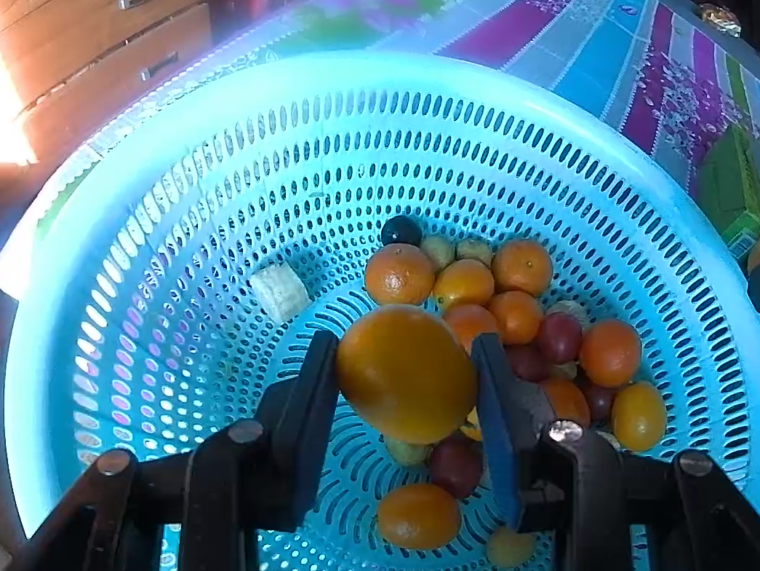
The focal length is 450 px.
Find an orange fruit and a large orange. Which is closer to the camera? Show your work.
Orange fruit: at (404, 370), depth ≈ 9.8 cm
Large orange: at (521, 265), depth ≈ 27.1 cm
Compare the depths: 9.8 < 27.1
Closer to the camera: orange fruit
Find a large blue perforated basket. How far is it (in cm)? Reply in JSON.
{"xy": [145, 344], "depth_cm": 16.7}
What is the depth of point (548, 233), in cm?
29.5
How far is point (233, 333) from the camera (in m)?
0.22
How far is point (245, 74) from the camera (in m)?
0.19
